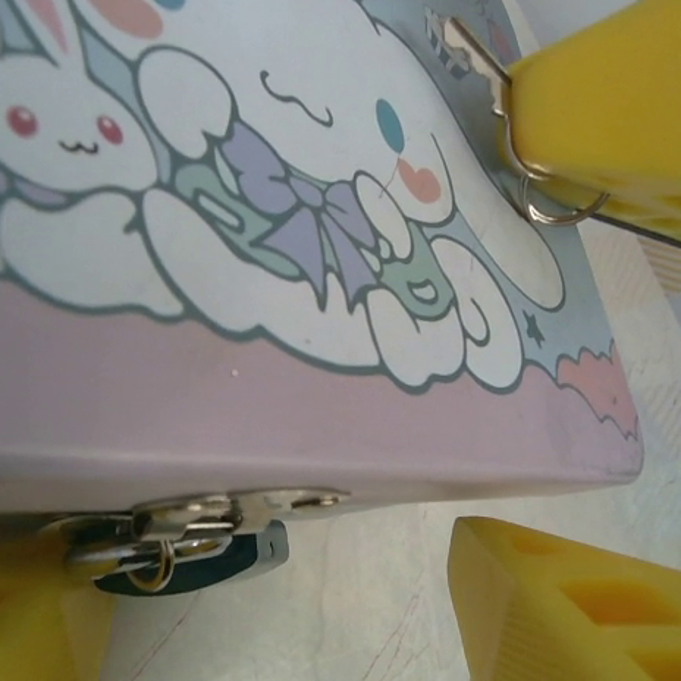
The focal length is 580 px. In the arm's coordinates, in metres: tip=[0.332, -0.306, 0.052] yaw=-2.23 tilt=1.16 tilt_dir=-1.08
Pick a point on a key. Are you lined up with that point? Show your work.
Key: pixel (471, 57)
Where the gripper would land if lowered vertically: (284, 548)
Gap right in the picture: about -0.008 m, ignoring height (the point only appears right of the landing spot because of the viewpoint)
Gap up in the picture: about 0.063 m
Picture right, in the arm's axes = (cos(yaw), sin(yaw)) = (cos(-2.23), sin(-2.23)) = (-0.612, -0.790)
Picture up, in the arm's axes = (-sin(yaw), cos(yaw)) = (0.790, -0.612)
Move = gap right * picture right + gap up * picture up = -0.008 * (-0.612, -0.790) + 0.063 * (0.790, -0.612) = (0.055, -0.032) m
Goal = tip + move = (0.332, -0.306) + (0.055, -0.032) = (0.387, -0.338) m
Distance to move = sqrt(0.055^2 + (-0.032)^2) = 0.064 m
Lined up (within 0.02 m)? 0.064 >= 0.02, so no
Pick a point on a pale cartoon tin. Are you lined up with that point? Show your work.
Pale cartoon tin: pixel (260, 344)
Where the gripper would land if lowered vertically: (284, 548)
Gap right in the picture: about -0.040 m
Gap up in the picture: about 0.006 m
Picture right, in the arm's axes = (cos(yaw), sin(yaw)) = (cos(-2.23), sin(-2.23)) = (-0.612, -0.790)
Picture up, in the arm's axes = (-sin(yaw), cos(yaw)) = (0.790, -0.612)
Move = gap right * picture right + gap up * picture up = -0.040 * (-0.612, -0.790) + 0.006 * (0.790, -0.612) = (0.029, 0.028) m
Goal = tip + move = (0.332, -0.306) + (0.029, 0.028) = (0.361, -0.278) m
Distance to move = sqrt(0.029^2 + 0.028^2) = 0.040 m
Lined up (within 0.02 m)? 0.040 >= 0.02, so no
